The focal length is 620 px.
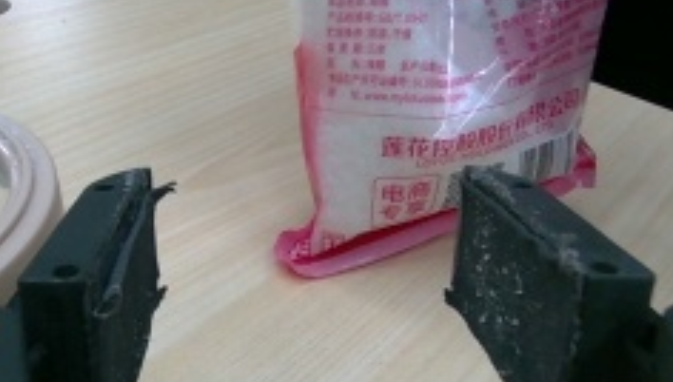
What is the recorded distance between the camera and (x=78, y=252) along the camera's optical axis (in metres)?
0.073

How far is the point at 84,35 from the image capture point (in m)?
0.387

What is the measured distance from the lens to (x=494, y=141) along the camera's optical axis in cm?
24.3

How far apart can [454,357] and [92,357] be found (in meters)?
0.173

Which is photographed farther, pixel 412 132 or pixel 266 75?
pixel 266 75

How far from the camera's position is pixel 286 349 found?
0.701ft

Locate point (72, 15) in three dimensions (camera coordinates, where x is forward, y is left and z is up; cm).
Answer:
(40.9, 18.4, 12.3)

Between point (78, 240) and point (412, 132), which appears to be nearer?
point (78, 240)

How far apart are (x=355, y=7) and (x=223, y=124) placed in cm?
13.4

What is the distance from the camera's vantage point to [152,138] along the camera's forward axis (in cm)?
30.5

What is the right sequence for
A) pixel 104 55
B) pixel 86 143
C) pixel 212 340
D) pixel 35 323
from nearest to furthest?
pixel 35 323 < pixel 212 340 < pixel 86 143 < pixel 104 55

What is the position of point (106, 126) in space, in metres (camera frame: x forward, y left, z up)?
(0.307, 0.118, 0.033)

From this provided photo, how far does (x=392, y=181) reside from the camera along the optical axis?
0.236m

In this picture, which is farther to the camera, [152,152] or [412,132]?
[152,152]

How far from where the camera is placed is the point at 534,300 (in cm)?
8.4

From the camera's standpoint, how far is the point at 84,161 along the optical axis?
0.281 metres

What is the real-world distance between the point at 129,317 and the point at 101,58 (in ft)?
1.053

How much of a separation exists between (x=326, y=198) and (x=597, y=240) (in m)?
0.159

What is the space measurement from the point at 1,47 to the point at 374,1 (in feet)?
0.880

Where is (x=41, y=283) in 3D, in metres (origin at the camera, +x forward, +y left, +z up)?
(0.067, 0.033, -0.011)

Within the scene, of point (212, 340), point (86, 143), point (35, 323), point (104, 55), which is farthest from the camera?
point (104, 55)

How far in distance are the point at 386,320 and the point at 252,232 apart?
6.7 cm

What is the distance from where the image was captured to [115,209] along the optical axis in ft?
0.278
